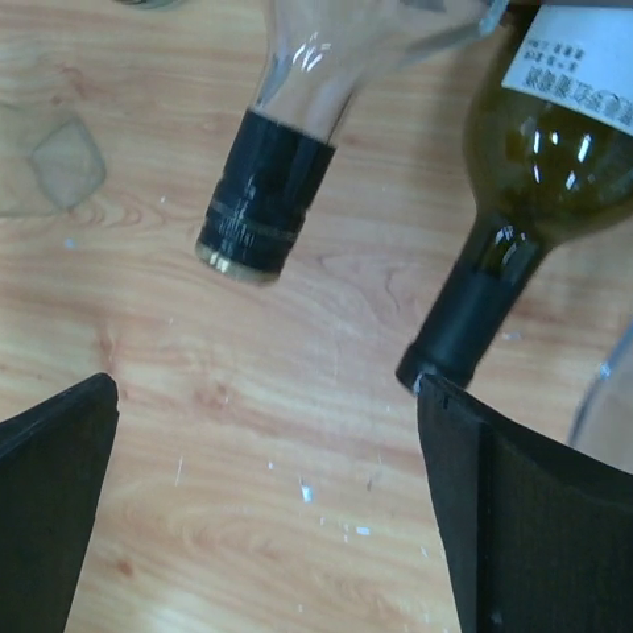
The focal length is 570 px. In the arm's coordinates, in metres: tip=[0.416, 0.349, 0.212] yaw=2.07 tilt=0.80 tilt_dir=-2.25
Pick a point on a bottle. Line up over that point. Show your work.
Bottle: pixel (607, 89)
Where the gripper would land: (401, 305)
Error right in the picture ≈ 0.083 m
Error up in the picture ≈ 0.083 m
Picture right, in the arm's axes = (cos(yaw), sin(yaw)) = (cos(2.07), sin(2.07)) = (-0.479, 0.878)
Picture up, in the arm's axes = (-sin(yaw), cos(yaw)) = (-0.878, -0.479)
Move = error right × picture right + error up × picture up = 0.083 × (-0.479, 0.878) + 0.083 × (-0.878, -0.479) = (-0.113, 0.033) m
Goal = tip + move = (0.416, 0.349) + (-0.113, 0.033) = (0.303, 0.382) m
Length of the move = √((-0.113)² + 0.033²) = 0.118 m
Lined up before the move (within 0.02 m)? 0.118 ≥ 0.02, so no
